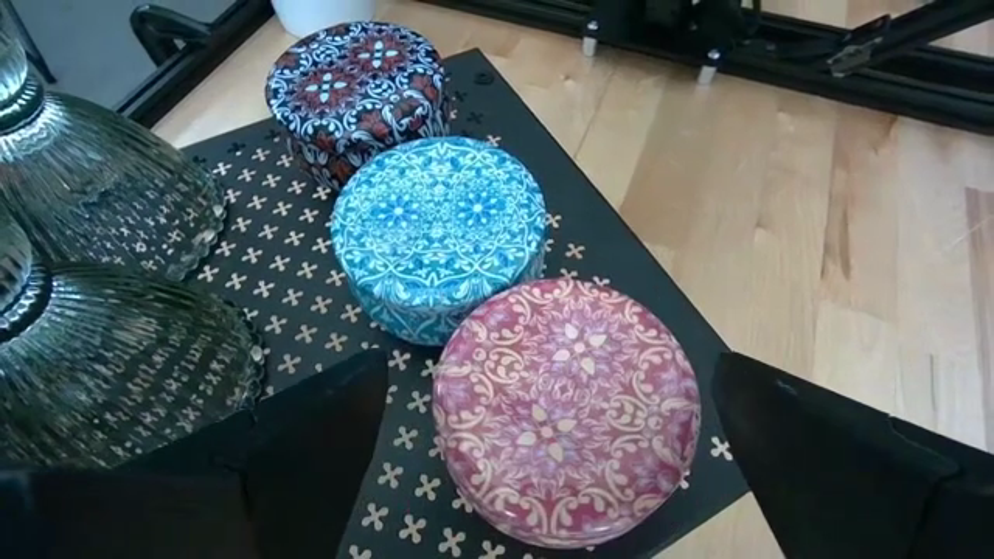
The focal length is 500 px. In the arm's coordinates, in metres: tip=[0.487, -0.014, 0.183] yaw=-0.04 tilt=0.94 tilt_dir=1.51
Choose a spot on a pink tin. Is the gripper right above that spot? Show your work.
Pink tin: at (567, 407)
Going straight down, the gripper lands at: (544, 388)
Gap right in the image ≈ 0.005 m
Gap up in the image ≈ -0.005 m
Image right, in the arm's axes = (cos(yaw), sin(yaw)) = (cos(-0.04), sin(-0.04)) = (0.999, -0.040)
Image up, in the arm's axes = (-sin(yaw), cos(yaw)) = (0.040, 0.999)
Move = gap right × image right + gap up × image up = 0.005 × (0.999, -0.040) + (-0.005) × (0.040, 0.999) = (0.005, -0.005) m
Goal = tip + move = (0.487, -0.014) + (0.005, -0.005) = (0.492, -0.019) m
Distance to move = √(0.005² + (-0.005)²) = 0.007 m
Lined up (within 0.02 m)? 0.007 < 0.02, so yes
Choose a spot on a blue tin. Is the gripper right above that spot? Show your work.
Blue tin: at (438, 230)
Going straight down, the gripper lands at: (544, 388)
Gap right in the image ≈ -0.028 m
Gap up in the image ≈ 0.047 m
Image right, in the arm's axes = (cos(yaw), sin(yaw)) = (cos(-0.04), sin(-0.04)) = (0.999, -0.040)
Image up, in the arm's axes = (-sin(yaw), cos(yaw)) = (0.040, 0.999)
Move = gap right × image right + gap up × image up = -0.028 × (0.999, -0.040) + 0.047 × (0.040, 0.999) = (-0.026, 0.048) m
Goal = tip + move = (0.487, -0.014) + (-0.026, 0.048) = (0.461, 0.034) m
Distance to move = √((-0.026)² + 0.048²) = 0.055 m
Lined up (within 0.02 m)? 0.055 ≥ 0.02, so no
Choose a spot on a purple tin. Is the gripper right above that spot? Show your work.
Purple tin: at (357, 86)
Going straight down, the gripper lands at: (544, 388)
Gap right in the image ≈ -0.058 m
Gap up in the image ≈ 0.103 m
Image right, in the arm's axes = (cos(yaw), sin(yaw)) = (cos(-0.04), sin(-0.04)) = (0.999, -0.040)
Image up, in the arm's axes = (-sin(yaw), cos(yaw)) = (0.040, 0.999)
Move = gap right × image right + gap up × image up = -0.058 × (0.999, -0.040) + 0.103 × (0.040, 0.999) = (-0.054, 0.105) m
Goal = tip + move = (0.487, -0.014) + (-0.054, 0.105) = (0.433, 0.091) m
Distance to move = √((-0.054)² + 0.105²) = 0.118 m
Lined up (within 0.02 m)? 0.118 ≥ 0.02, so no
